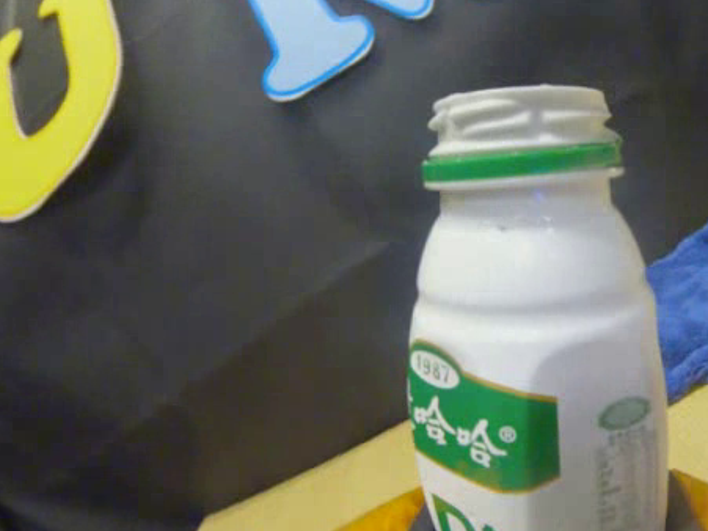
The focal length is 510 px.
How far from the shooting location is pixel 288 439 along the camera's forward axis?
557mm

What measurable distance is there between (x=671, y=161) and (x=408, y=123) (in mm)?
267

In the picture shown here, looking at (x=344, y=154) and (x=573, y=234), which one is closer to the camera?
(x=573, y=234)

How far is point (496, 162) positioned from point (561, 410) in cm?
4.9

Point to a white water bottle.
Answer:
(537,380)

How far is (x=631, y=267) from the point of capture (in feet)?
0.26

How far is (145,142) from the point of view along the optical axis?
1.684 feet

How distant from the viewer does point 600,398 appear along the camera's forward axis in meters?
0.07

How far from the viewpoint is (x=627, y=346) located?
0.247 ft

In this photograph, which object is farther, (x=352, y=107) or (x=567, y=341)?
(x=352, y=107)

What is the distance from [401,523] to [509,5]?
0.49m

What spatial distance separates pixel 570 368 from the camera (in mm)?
74

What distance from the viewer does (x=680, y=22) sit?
0.39 m

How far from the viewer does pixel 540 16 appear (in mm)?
416

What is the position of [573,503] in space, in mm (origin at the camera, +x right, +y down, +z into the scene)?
(37, 52, 79)

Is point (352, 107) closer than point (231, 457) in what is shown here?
Yes

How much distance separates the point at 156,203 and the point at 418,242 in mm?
291

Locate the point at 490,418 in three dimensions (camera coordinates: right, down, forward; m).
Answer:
(0.022, 0.030, 0.081)
